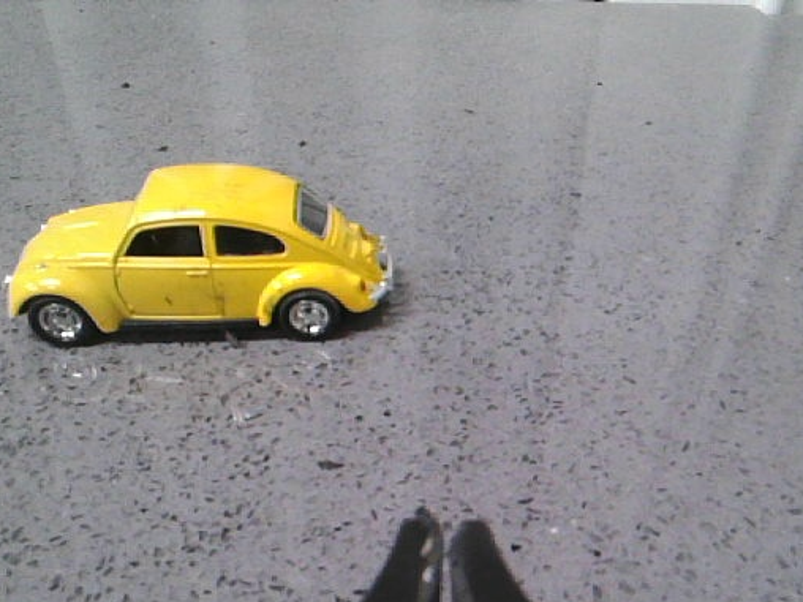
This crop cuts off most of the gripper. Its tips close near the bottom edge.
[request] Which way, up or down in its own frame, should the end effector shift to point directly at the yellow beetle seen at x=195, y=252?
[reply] up
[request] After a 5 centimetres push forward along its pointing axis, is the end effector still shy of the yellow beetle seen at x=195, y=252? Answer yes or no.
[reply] yes
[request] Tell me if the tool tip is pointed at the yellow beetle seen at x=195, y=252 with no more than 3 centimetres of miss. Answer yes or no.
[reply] no
